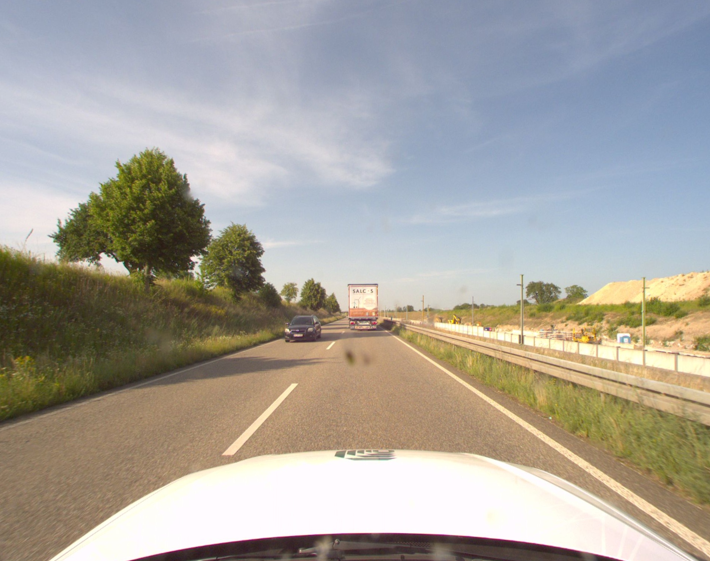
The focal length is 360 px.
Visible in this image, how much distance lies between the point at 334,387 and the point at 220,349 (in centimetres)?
856

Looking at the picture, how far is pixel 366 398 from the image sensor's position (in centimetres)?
640

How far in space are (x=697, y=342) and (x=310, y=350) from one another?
176 ft

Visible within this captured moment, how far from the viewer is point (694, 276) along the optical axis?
73635mm

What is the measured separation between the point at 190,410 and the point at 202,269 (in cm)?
2434

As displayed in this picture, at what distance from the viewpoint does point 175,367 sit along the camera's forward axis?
424 inches

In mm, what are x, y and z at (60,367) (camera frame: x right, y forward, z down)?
(-6225, 7642, 1814)

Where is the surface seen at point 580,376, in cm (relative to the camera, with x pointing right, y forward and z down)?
(322, 507, 135)

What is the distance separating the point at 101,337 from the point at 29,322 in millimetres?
2404

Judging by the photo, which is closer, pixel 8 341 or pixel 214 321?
pixel 8 341

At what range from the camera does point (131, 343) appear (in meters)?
14.2

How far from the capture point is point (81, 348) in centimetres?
1175

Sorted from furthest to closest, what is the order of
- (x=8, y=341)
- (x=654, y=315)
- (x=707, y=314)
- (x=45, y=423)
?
(x=654, y=315)
(x=707, y=314)
(x=8, y=341)
(x=45, y=423)

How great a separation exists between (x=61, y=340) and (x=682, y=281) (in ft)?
327

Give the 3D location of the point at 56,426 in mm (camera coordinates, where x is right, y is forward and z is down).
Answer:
(-4417, 5264, 2122)

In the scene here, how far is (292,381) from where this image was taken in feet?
26.9

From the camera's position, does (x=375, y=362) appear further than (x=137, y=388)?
Yes

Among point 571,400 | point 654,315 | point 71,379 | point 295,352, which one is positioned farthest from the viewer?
point 654,315

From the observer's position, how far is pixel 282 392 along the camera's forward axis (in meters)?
7.11

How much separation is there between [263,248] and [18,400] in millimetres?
31052

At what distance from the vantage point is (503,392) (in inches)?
262

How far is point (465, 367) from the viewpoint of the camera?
929cm

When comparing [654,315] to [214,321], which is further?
[654,315]
